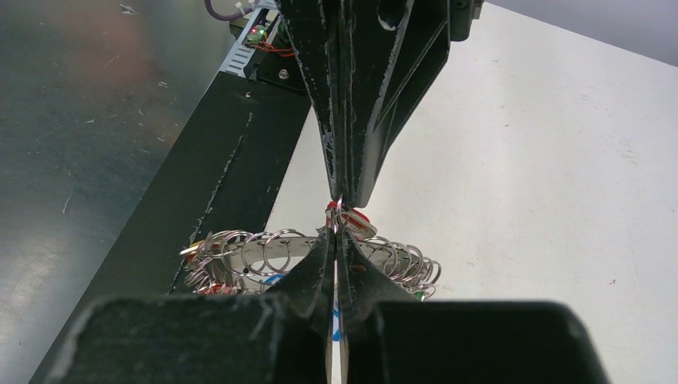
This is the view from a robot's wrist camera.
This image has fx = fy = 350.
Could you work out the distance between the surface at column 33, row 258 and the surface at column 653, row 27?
About 101.1 centimetres
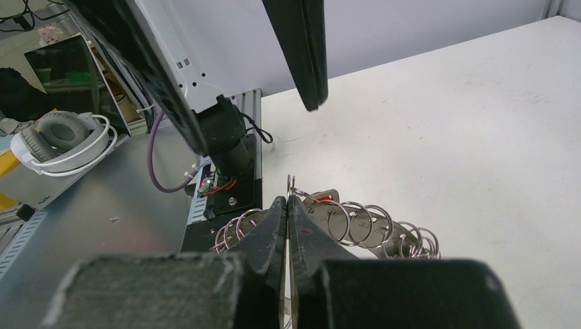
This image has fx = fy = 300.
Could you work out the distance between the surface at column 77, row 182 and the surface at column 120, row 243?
About 27.6 centimetres
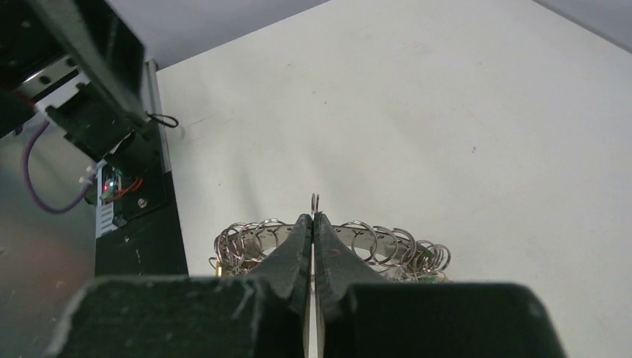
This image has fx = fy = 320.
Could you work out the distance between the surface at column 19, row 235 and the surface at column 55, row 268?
About 11.5 centimetres
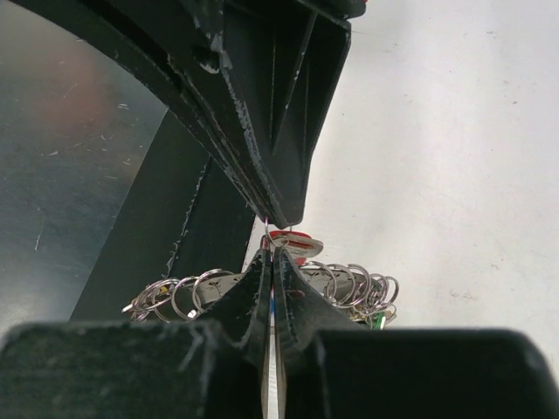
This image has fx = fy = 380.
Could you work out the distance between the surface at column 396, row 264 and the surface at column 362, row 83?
About 23.7 centimetres
